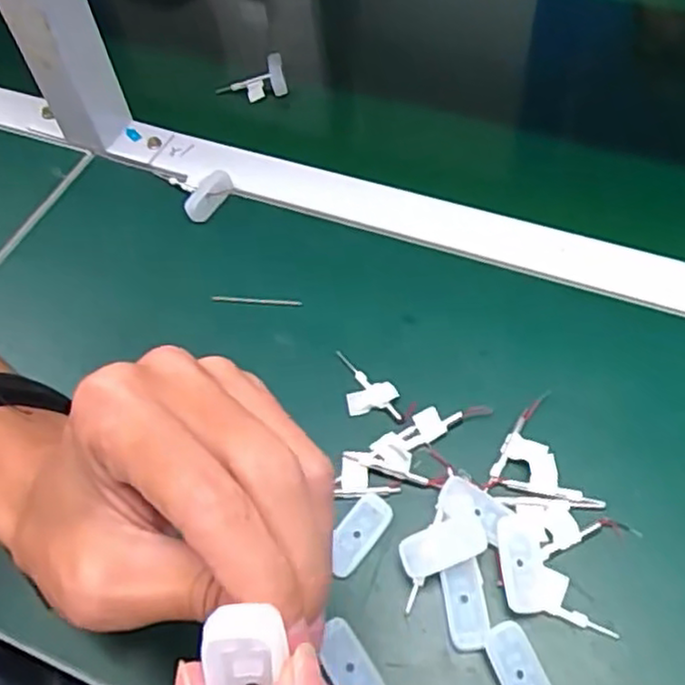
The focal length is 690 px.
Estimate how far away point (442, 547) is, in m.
0.348
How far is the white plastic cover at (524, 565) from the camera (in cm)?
35.1
